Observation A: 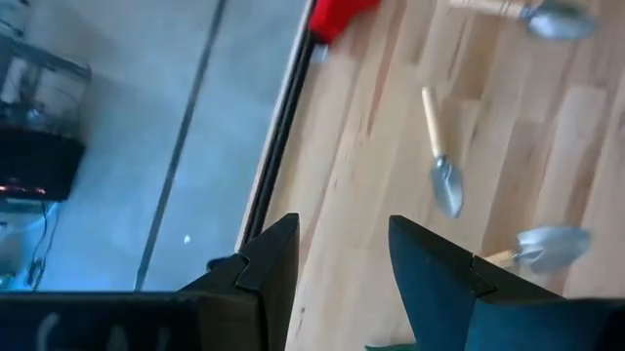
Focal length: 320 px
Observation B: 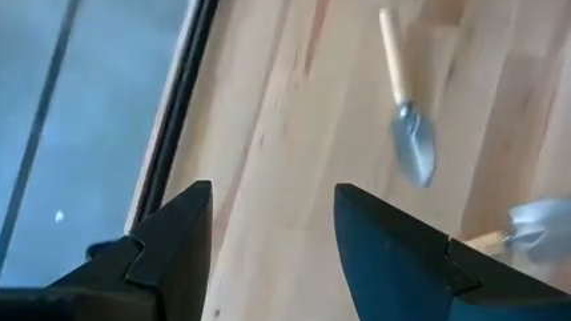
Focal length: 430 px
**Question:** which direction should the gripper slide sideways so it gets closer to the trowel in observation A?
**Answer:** right

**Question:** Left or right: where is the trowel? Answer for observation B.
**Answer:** right

